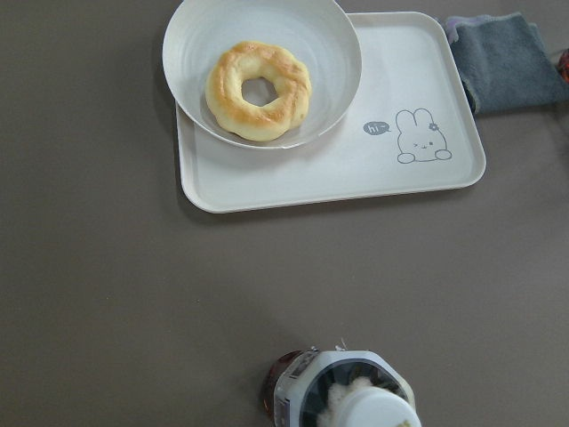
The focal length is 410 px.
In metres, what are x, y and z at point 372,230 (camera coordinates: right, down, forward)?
(0.084, 0.014, 0.398)

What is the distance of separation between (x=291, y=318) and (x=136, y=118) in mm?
245

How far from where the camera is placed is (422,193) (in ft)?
1.366

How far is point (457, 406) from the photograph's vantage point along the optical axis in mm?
353

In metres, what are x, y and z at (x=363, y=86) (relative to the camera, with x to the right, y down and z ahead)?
(0.085, -0.140, 0.450)

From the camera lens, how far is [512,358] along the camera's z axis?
37.1 cm

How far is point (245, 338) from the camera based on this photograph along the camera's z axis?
0.353m

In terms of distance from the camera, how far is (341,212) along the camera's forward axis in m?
0.401

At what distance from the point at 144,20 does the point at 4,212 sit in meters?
0.246

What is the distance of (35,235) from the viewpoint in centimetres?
36.3

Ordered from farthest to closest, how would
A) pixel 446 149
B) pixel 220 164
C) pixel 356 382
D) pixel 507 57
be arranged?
pixel 507 57, pixel 446 149, pixel 220 164, pixel 356 382

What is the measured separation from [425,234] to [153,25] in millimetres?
362

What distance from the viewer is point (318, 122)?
422 millimetres

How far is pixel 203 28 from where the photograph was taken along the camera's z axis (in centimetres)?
43.3

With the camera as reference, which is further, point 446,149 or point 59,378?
point 446,149

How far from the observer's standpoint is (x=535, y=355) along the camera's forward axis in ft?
1.227

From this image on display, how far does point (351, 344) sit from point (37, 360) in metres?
0.258

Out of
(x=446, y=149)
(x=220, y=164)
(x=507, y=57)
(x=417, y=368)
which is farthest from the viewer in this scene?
(x=507, y=57)

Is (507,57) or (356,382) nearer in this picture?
(356,382)

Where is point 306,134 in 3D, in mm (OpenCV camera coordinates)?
(21, -82, 416)

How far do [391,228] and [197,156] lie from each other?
200 millimetres

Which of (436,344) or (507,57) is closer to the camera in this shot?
(436,344)

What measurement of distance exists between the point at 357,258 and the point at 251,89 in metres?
0.202
